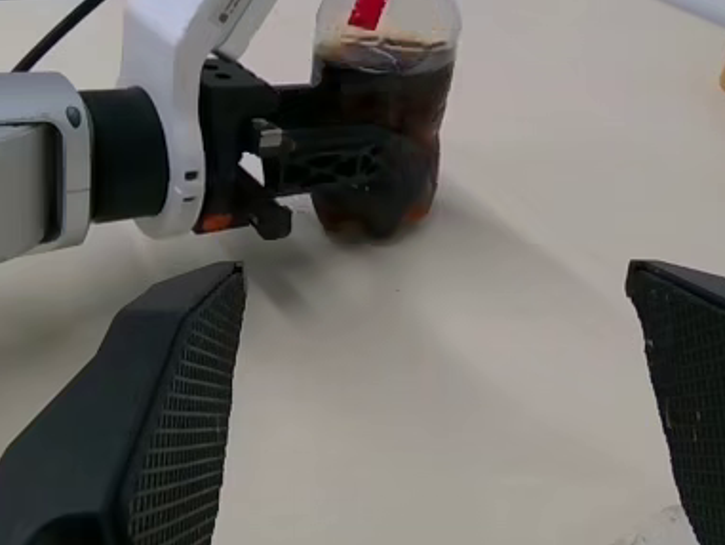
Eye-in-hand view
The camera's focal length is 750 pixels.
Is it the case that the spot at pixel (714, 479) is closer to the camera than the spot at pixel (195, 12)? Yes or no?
yes
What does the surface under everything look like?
plain off-white tabletop
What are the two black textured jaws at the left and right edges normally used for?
gripping and holding objects
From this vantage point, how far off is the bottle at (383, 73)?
around 31 centimetres
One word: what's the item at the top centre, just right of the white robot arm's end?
bottle
